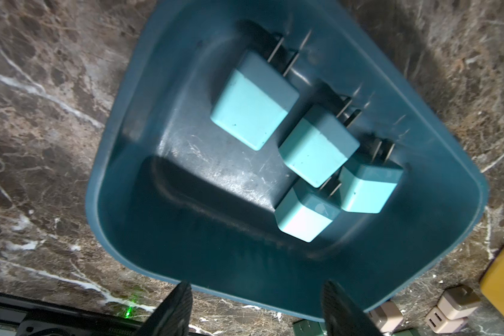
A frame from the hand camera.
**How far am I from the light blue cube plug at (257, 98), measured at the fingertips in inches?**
The fingertips are 3.8 inches from the light blue cube plug at (257, 98).

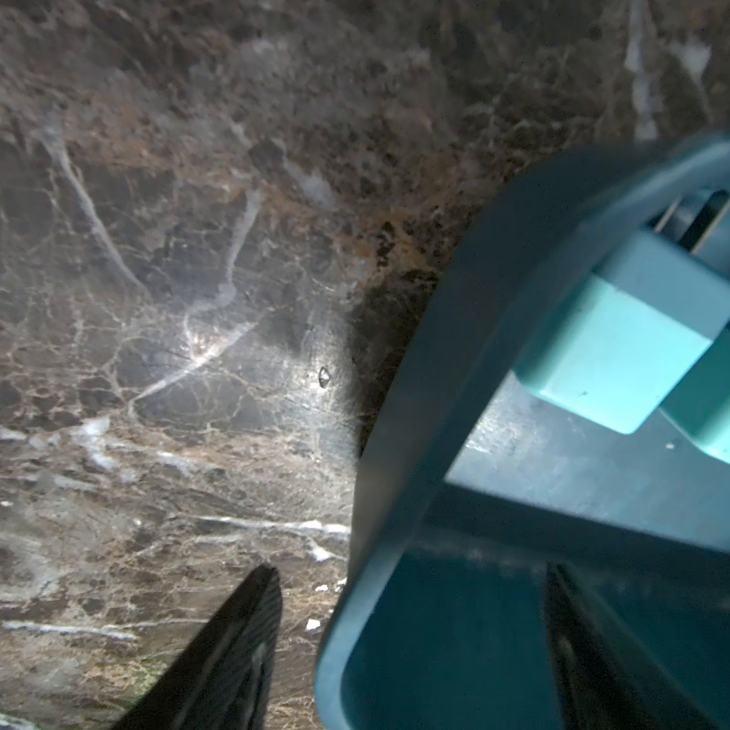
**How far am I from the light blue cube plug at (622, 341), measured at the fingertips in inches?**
The fingertips are 2.9 inches from the light blue cube plug at (622, 341).

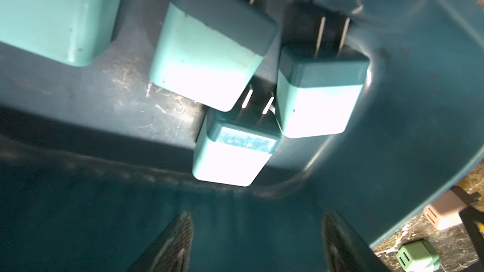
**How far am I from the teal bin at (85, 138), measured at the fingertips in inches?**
The fingertips are 4.3 inches from the teal bin at (85, 138).

